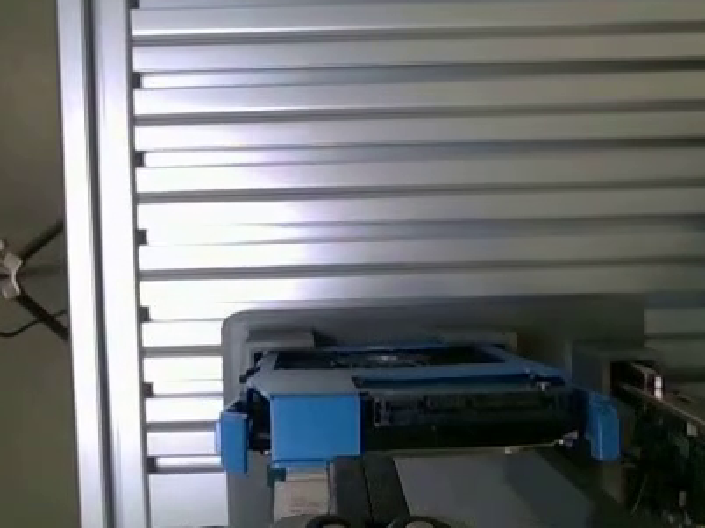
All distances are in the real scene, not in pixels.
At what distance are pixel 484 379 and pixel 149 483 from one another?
0.21 meters

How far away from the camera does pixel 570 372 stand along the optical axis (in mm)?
361

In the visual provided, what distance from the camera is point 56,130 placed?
4.059ft

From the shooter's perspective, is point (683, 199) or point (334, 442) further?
point (683, 199)

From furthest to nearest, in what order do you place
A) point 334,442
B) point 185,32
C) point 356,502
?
point 185,32 → point 334,442 → point 356,502

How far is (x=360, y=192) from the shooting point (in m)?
0.36

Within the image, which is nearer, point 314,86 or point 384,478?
point 384,478

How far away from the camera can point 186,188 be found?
35.5 cm

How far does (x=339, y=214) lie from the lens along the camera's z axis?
35.9 centimetres

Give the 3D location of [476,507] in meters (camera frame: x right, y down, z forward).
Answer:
(0.065, 0.128, 0.363)

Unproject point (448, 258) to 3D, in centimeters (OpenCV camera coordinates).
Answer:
(4.9, -0.3, 36.4)

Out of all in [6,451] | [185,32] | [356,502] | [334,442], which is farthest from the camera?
[6,451]

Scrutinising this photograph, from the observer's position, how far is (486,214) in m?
0.36

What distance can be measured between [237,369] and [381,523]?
24.0cm

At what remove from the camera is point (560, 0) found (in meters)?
0.36

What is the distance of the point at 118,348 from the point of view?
0.35m

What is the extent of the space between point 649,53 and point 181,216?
25.6 centimetres

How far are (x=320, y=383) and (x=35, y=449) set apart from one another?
1189mm

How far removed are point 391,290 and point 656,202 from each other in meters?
0.15

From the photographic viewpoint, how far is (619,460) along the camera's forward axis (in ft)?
1.17

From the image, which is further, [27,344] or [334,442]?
[27,344]

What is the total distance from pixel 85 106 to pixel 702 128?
12.60 inches

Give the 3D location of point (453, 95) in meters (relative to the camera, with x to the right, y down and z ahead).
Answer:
(0.051, -0.086, 0.362)
